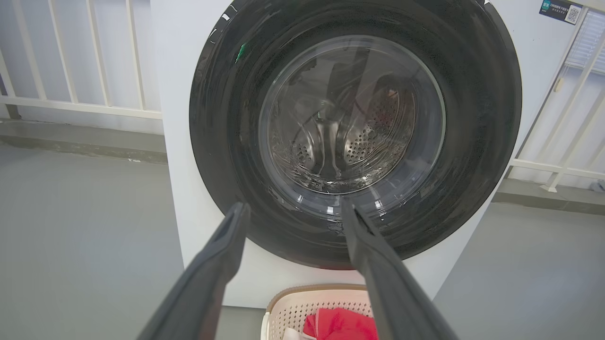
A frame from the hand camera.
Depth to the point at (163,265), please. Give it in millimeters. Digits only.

601

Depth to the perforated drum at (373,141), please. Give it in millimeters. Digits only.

388

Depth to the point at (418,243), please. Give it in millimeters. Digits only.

382

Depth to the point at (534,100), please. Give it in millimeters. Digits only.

328

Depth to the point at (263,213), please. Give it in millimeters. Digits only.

381

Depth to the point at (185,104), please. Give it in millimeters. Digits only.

319

